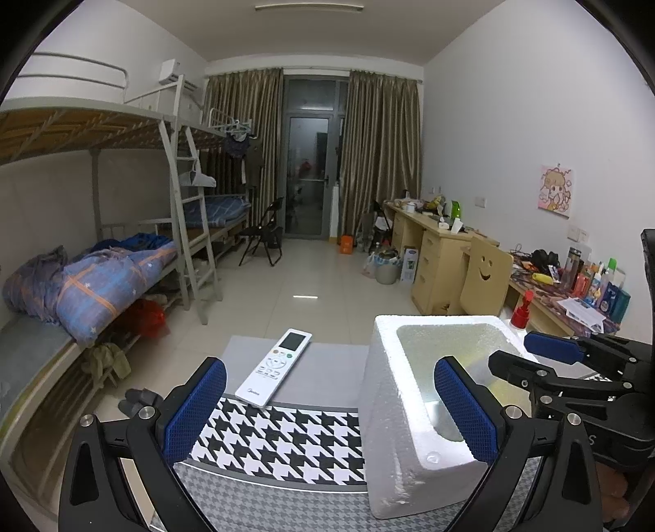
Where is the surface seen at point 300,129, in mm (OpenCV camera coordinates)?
(-429, -2320, 3235)

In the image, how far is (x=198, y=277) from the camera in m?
1.776

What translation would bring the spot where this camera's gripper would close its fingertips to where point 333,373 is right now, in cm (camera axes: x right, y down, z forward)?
(0.7, 11.1, 26.8)

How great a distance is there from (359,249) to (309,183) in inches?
49.50

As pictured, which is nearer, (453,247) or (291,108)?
(453,247)

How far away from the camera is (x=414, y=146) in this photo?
3155 millimetres

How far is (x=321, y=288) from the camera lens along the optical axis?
238.5cm

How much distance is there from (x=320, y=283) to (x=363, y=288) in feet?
1.391

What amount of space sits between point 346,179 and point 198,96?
2.683m

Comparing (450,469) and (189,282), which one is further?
(189,282)

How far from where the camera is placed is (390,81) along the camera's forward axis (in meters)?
2.736

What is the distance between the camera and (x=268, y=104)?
112.00 inches

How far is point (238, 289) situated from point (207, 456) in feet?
6.984

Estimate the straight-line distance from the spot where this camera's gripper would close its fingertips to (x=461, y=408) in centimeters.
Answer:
7.4

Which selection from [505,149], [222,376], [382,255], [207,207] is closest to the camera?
[222,376]

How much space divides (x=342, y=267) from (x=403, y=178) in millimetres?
1718

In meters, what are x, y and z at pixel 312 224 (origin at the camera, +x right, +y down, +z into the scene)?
(-0.269, -0.947, 3.841)

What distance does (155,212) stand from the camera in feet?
7.834

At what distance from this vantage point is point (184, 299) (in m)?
1.776

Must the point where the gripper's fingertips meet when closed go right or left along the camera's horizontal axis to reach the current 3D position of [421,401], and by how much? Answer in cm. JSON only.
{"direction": "right", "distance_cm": 6.7}

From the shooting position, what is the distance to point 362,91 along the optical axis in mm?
2817

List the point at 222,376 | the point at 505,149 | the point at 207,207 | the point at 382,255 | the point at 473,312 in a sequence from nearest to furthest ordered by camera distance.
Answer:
the point at 222,376, the point at 473,312, the point at 505,149, the point at 382,255, the point at 207,207

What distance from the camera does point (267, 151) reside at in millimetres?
3163

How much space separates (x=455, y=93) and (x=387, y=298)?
251.6 centimetres

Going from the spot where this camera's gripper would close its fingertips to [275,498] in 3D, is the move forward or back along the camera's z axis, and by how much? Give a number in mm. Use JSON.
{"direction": "forward", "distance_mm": 67}

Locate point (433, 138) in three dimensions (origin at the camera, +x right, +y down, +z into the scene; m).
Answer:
(1.401, -1.983, 2.777)

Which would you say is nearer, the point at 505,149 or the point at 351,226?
the point at 505,149
